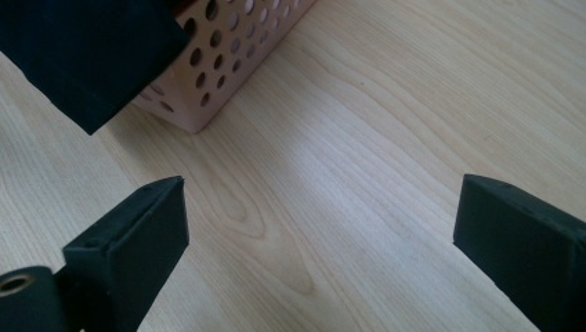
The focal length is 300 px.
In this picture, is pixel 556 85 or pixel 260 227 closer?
pixel 260 227

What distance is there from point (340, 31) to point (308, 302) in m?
0.196

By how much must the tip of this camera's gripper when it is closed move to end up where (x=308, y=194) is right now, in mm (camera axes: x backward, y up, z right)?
(-58, -10, 0)

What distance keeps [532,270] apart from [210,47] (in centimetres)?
15.2

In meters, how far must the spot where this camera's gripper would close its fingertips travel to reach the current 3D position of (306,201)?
0.058

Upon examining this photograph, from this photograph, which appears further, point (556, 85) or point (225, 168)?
point (556, 85)

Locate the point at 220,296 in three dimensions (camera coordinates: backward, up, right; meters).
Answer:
(-0.144, -0.063, -0.035)

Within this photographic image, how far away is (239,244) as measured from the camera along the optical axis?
0.155m

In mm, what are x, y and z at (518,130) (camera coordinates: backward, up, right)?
(-204, 24, 155)

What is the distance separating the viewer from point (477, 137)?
0.199 meters

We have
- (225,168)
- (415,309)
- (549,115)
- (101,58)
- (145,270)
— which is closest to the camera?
(145,270)

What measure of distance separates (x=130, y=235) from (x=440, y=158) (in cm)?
18.0

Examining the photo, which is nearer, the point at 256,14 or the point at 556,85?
the point at 256,14

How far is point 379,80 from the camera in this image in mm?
214

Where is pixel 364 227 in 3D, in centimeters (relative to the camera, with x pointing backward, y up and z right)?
(-16.5, -3.4, 3.9)

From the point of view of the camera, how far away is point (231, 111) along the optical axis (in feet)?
0.631

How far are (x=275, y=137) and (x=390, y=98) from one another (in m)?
0.086

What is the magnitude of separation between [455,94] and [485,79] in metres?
0.033

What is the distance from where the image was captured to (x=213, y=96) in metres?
0.173

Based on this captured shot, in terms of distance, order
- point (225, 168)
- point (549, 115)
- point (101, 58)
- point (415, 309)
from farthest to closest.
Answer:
point (549, 115)
point (225, 168)
point (415, 309)
point (101, 58)

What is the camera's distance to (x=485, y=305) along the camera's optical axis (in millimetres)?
151

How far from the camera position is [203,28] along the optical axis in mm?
140

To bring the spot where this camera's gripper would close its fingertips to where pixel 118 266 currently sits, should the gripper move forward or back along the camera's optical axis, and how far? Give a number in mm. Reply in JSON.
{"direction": "back", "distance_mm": 55}

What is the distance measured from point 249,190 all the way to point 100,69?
9.0 centimetres

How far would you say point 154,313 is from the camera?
5.44 inches

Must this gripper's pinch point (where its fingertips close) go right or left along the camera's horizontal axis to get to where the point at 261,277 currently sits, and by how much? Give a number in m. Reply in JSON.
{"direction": "left", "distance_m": 0.024}

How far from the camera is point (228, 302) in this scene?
143 millimetres
